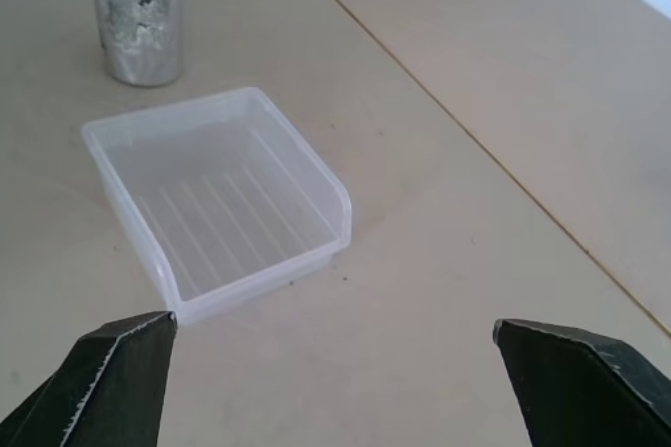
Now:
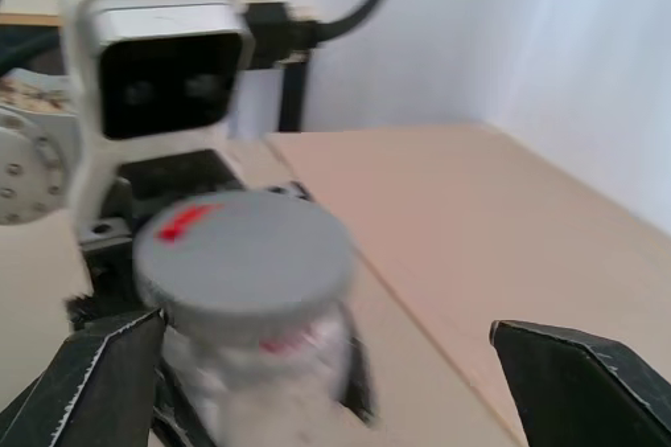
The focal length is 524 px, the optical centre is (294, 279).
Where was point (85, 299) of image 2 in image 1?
out of view
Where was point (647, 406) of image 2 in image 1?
on the gripper
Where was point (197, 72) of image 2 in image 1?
out of view
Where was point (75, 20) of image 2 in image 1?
out of view
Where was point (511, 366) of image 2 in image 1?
on the gripper
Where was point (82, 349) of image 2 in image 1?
on the gripper
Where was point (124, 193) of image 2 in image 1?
out of view
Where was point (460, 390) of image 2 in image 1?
[345, 37]
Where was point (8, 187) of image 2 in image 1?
out of view
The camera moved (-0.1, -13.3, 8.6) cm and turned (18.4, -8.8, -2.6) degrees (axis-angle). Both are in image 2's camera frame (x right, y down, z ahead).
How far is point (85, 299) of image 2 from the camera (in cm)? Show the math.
In image 1: out of view, so can't triangulate
Estimated depth ≈ 16.1 cm
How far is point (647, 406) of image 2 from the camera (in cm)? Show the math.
In image 1: it moves with the camera, so can't triangulate
Estimated depth ≈ 6.4 cm
